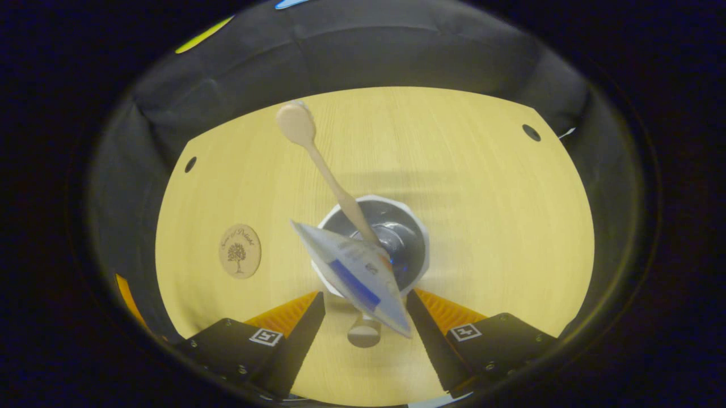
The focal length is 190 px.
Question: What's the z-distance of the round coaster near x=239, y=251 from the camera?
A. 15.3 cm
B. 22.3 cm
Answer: B.

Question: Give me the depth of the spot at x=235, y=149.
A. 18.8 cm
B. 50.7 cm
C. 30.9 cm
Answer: C.

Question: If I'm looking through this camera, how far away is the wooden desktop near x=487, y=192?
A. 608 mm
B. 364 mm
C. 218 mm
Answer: C.

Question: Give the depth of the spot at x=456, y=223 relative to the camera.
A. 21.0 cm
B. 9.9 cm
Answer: A.

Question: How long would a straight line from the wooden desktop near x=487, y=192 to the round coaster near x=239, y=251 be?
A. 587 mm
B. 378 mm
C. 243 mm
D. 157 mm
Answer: B.

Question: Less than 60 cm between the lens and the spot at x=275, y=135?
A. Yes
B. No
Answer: A.

